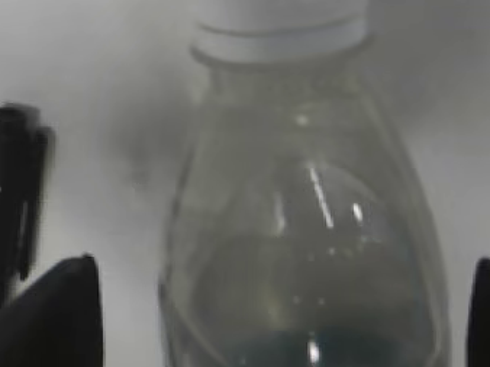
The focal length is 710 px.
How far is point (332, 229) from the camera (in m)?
0.167
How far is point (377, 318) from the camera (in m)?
0.170
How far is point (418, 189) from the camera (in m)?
0.176
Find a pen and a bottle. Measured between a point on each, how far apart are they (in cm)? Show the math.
Pen: pixel (12, 148), depth: about 15.4 cm
Bottle: pixel (305, 312), depth: about 16.4 cm
Offset in the image plane: about 7.4 cm
Depth offset = 16.4 - 15.4 = 1.0 cm
Distance = sqrt(offset in the image plane^2 + depth offset^2) = sqrt(7.4^2 + 1.0^2) = 7.5 cm
